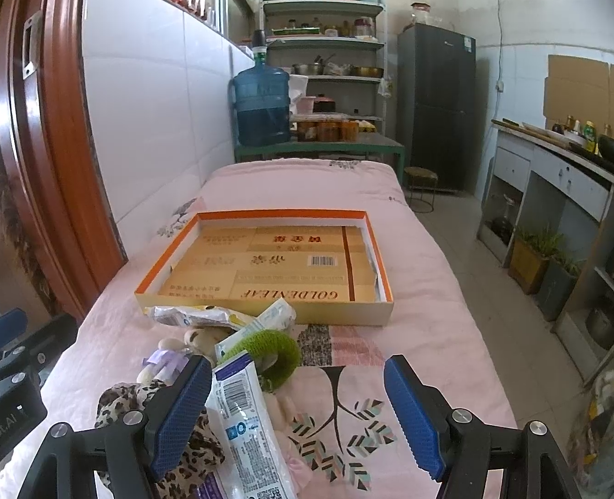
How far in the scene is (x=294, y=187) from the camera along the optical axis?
685 millimetres

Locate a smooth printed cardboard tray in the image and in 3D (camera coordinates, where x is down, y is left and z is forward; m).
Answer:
[267, 264], at (0.021, 0.054, 0.383)

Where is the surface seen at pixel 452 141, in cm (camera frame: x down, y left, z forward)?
(-96.5, -124.3, 209.1)

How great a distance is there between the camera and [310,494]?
14.7 cm

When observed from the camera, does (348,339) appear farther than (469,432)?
Yes

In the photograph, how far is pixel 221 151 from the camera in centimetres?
105.6

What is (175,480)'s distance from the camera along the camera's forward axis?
10.6 cm

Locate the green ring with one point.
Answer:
(280, 351)

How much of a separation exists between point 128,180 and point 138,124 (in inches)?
4.98

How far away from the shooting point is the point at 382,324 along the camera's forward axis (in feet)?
0.967

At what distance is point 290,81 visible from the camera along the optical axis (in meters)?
1.480

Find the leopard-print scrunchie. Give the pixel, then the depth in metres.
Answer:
[195,447], 0.124 metres

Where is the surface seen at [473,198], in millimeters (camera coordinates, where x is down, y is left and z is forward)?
(-513, -1526, 2263)

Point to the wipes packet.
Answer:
(250, 447)

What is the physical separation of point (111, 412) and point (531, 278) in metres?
1.545

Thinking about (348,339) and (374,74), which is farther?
(374,74)

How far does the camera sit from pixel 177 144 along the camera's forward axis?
2.124ft

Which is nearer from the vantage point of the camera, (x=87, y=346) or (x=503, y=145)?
(x=87, y=346)

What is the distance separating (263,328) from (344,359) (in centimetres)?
9.1

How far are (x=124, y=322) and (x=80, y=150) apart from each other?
26.3 centimetres

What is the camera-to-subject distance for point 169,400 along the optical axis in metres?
0.074

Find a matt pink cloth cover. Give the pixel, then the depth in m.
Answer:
(420, 287), 0.352 m
